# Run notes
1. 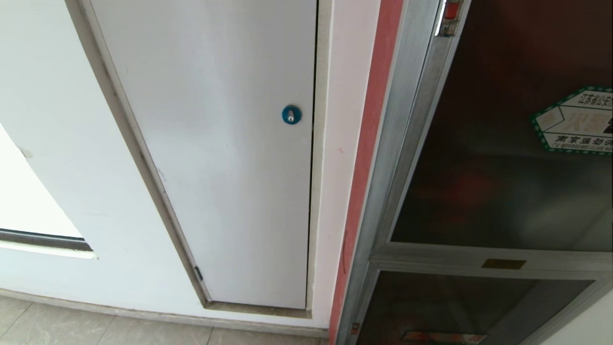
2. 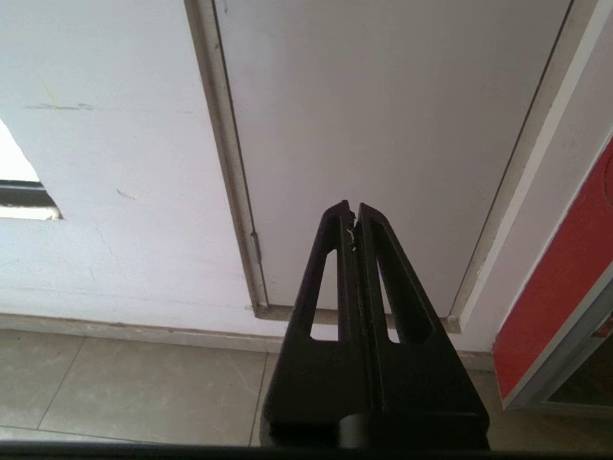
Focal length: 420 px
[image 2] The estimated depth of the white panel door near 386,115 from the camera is 0.713 metres.
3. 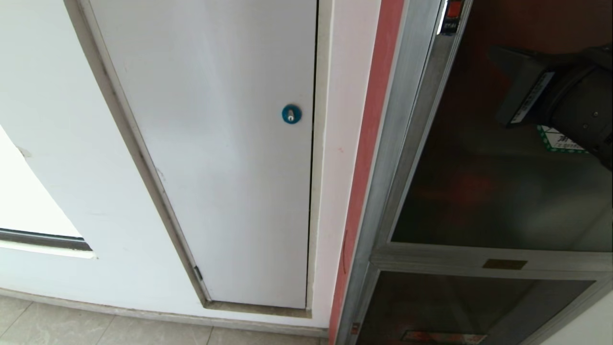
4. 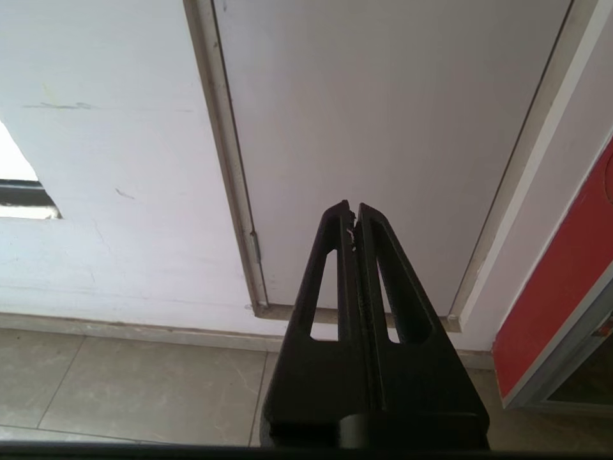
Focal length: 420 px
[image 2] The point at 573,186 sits 0.722 metres from the camera.
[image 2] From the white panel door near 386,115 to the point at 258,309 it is 0.672 metres.
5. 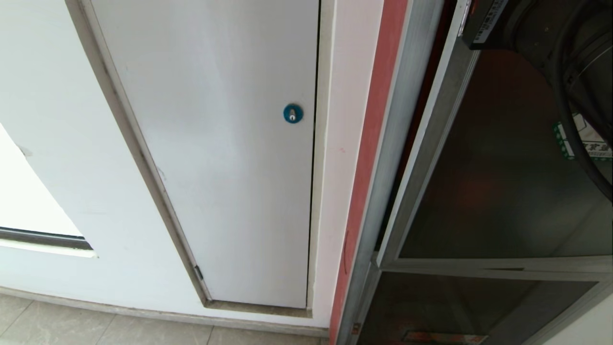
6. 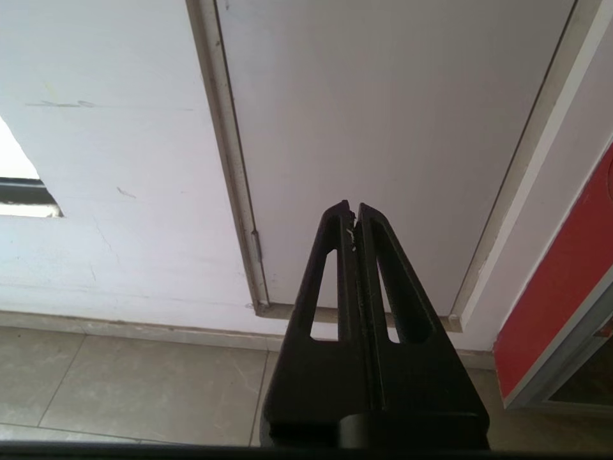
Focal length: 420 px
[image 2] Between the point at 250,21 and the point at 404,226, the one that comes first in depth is the point at 250,21.
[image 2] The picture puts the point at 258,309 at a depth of 1.163 metres.
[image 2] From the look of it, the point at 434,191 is 0.816 metres from the camera.
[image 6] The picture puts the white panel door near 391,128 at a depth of 0.727 metres.
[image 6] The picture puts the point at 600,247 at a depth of 0.659 metres.
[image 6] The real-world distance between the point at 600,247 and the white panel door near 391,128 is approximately 0.394 metres.
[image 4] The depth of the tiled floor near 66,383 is 1.227 metres.
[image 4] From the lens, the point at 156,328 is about 1.252 metres away.
